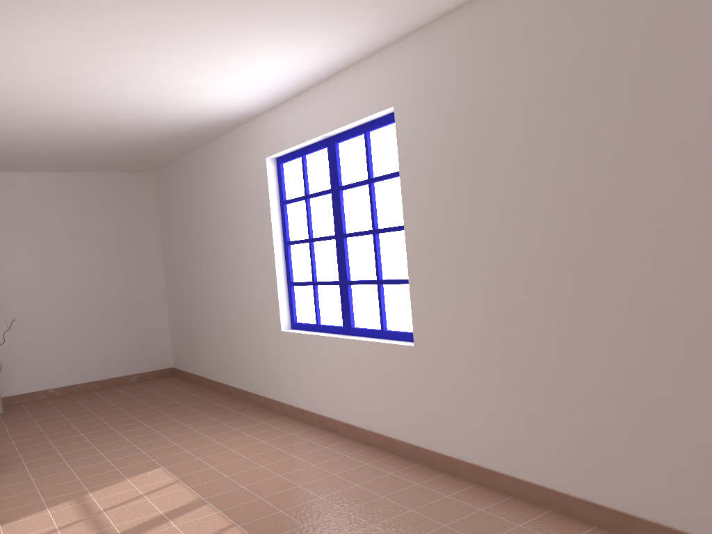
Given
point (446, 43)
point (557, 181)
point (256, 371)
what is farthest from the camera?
point (256, 371)

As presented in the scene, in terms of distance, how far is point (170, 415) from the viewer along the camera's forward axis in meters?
5.50

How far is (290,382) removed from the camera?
504 cm

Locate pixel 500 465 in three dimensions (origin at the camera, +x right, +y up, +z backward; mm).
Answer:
(748, -1024, -3181)

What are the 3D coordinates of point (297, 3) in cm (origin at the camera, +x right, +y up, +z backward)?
(-28, 125, -293)

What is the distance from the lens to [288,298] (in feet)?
16.9

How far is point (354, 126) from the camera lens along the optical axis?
414cm

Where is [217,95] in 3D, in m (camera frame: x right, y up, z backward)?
(-0.99, 1.22, -4.39)

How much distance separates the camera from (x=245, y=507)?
3.27m

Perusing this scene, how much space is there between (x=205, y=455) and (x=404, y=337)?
1.61 metres

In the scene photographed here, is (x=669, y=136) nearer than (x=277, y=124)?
Yes

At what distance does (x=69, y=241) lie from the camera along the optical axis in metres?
6.98

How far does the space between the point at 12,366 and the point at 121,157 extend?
2540 mm

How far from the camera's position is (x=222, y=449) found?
434 cm

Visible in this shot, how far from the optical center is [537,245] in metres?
2.87

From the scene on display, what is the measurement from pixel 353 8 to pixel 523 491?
253 cm

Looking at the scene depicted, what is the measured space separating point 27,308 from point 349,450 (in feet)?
14.7

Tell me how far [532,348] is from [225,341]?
3.84 metres

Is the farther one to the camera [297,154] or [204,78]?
[297,154]

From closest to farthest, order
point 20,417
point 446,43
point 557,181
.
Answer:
point 557,181
point 446,43
point 20,417

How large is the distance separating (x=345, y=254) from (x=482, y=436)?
167 cm

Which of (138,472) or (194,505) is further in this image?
(138,472)

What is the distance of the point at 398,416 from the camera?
387 cm
